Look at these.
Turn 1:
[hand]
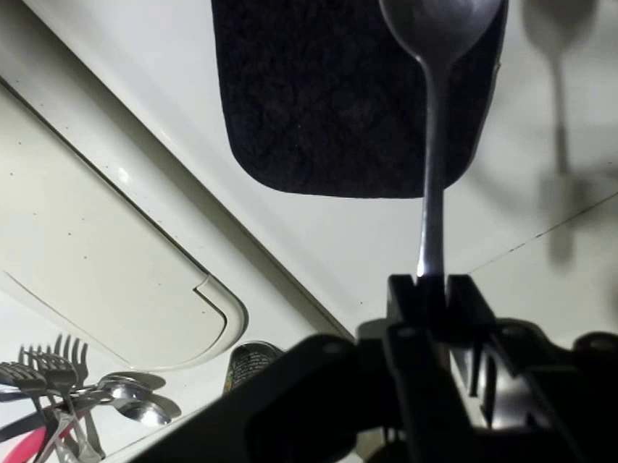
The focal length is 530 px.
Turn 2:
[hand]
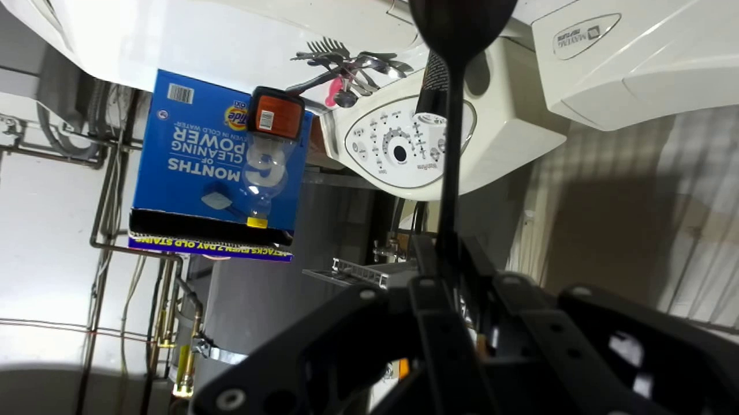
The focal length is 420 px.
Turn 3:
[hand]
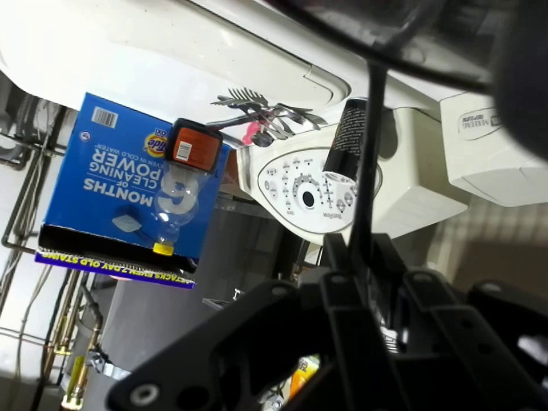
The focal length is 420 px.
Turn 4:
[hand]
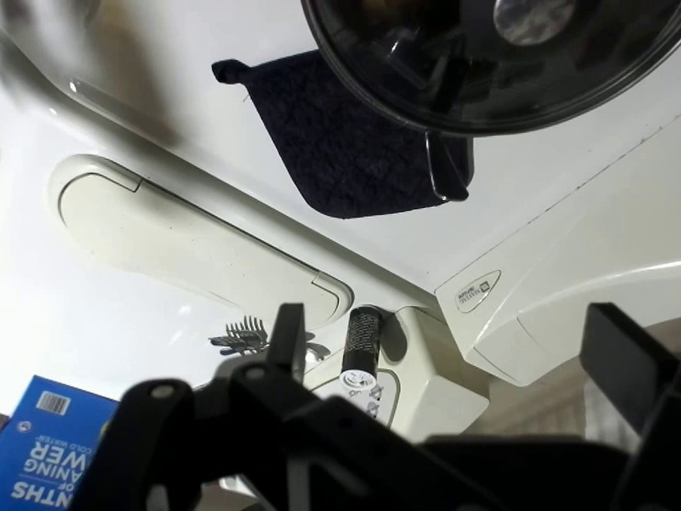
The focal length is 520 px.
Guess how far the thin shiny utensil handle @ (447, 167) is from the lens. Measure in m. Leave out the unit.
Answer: 0.457
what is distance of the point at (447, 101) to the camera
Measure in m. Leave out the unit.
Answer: 0.295
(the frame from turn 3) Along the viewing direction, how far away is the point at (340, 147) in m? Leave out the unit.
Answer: 0.462
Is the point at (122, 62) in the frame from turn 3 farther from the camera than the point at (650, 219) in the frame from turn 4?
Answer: yes
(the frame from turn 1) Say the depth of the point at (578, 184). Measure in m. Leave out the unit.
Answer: 0.353
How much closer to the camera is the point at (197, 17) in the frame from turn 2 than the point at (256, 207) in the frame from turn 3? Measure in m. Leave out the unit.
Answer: 0.713
